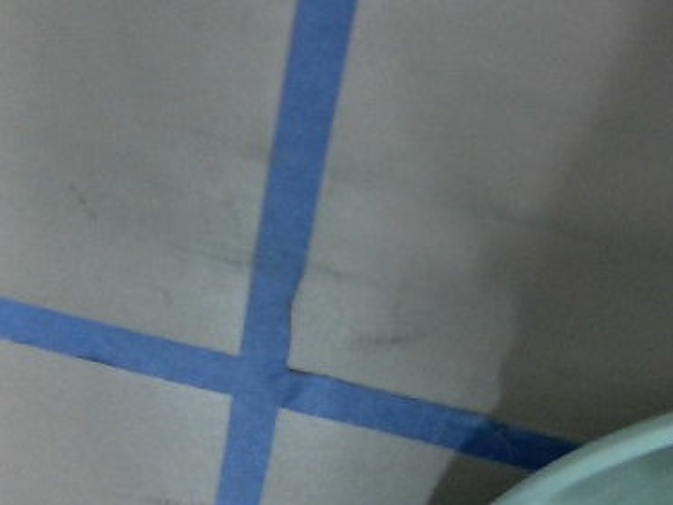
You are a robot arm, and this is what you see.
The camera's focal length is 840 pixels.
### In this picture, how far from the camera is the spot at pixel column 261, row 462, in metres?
0.187 m

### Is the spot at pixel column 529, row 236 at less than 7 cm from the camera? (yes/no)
No

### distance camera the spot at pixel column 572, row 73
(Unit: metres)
0.141 m

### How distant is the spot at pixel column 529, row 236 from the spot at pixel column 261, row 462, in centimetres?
7.9 cm

